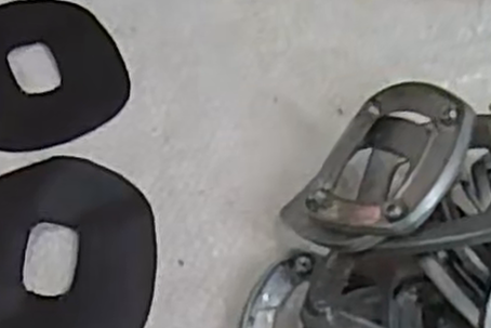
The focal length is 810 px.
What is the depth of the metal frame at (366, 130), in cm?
29.3
